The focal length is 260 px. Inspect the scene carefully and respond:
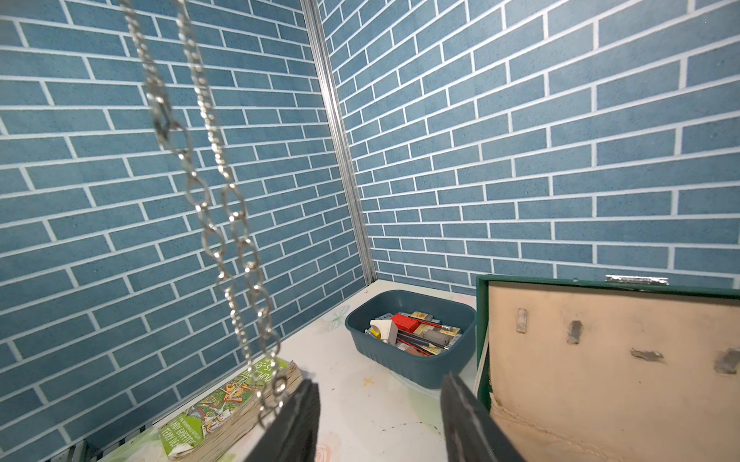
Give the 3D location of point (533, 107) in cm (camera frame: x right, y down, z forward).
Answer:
(28.8, -22.2, 46.9)

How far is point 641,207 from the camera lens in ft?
1.34

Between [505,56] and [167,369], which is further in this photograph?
[167,369]

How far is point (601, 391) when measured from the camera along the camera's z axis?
210 millimetres

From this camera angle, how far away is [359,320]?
56.3 cm

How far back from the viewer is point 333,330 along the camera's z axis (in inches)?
25.31

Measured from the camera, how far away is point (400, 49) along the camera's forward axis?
61.1 centimetres

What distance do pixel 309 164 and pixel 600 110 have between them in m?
0.66

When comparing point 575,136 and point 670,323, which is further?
point 575,136

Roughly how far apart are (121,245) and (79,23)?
365 mm

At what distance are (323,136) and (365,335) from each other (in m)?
0.58

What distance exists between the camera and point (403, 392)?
1.376ft

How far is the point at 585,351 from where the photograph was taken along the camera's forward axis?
0.22 metres

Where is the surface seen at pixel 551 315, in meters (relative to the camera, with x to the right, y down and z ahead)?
(0.162, 0.064, 0.236)

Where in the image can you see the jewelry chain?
(238, 217)

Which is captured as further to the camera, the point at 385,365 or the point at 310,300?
the point at 310,300

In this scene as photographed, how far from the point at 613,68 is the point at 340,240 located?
705mm

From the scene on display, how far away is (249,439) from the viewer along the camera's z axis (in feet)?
1.31
